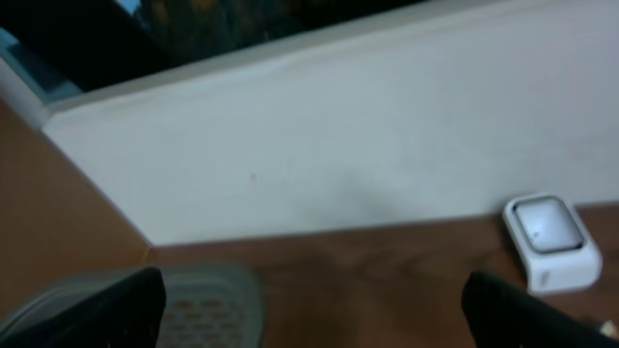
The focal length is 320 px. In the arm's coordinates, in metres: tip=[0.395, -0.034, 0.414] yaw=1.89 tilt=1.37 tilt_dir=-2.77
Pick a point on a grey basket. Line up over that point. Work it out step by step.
Grey basket: pixel (214, 313)
Going straight down, the gripper lands: below the image
Offset right in the image ≈ -0.148 m
Offset up in the image ≈ 0.106 m
Image right, in the arm's axes = (cos(yaw), sin(yaw)) = (cos(1.89), sin(1.89)) = (-0.314, 0.949)
Image up, in the arm's axes = (-sin(yaw), cos(yaw)) = (-0.949, -0.314)
Move = offset right * image right + offset up * image up = -0.148 * (-0.314, 0.949) + 0.106 * (-0.949, -0.314) = (-0.054, -0.174) m
Goal = tip + move = (0.395, -0.034) + (-0.054, -0.174) = (0.341, -0.208) m
Length of the move = sqrt((-0.054)^2 + (-0.174)^2) = 0.182 m
Lined up already (within 0.02 m)? 0.182 >= 0.02, so no
